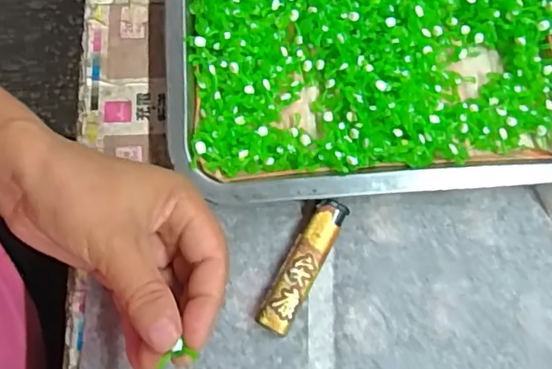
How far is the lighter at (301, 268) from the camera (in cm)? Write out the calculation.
Opposite edges: (337, 201), (267, 330)
Actual span ≈ 8.4 cm
Span in pixels = √((337 − 267)² + (330 − 201)²) = 147 px
Focal length ≈ 570 px
Distance = focal length × actual span / span in pixels = 570 × 8.4 / 147 = 32.6 cm
